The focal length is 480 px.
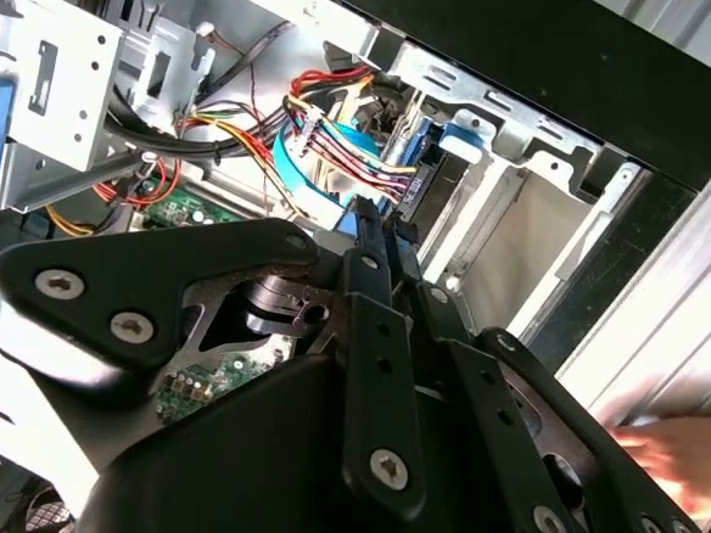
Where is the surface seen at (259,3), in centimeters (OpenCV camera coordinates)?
(-3.4, -9.4, 17.0)

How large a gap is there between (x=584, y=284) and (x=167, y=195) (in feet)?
0.96

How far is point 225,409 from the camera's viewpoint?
0.07 meters

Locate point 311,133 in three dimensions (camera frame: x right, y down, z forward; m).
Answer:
(-0.018, -0.053, 0.192)

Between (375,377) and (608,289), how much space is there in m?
0.15

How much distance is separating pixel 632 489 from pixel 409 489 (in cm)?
5.3

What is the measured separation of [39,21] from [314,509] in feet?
0.69

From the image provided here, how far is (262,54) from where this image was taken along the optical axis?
1.074 ft

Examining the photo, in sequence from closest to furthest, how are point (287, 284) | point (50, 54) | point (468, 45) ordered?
1. point (287, 284)
2. point (468, 45)
3. point (50, 54)

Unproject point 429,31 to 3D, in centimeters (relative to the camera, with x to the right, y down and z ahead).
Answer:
(2.5, -8.1, 16.5)

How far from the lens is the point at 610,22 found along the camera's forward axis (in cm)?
16.0

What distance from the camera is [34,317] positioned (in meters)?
0.06

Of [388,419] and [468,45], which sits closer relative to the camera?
[388,419]

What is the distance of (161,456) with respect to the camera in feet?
0.19

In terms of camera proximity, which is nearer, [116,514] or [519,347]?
[116,514]

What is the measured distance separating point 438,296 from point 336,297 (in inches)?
1.42

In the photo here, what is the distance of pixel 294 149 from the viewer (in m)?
0.19

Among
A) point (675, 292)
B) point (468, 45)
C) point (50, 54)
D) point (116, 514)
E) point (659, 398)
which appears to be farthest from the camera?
point (659, 398)

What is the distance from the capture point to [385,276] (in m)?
0.12

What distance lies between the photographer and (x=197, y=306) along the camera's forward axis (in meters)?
0.09

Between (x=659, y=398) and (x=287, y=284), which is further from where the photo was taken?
(x=659, y=398)

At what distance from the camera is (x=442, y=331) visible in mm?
114
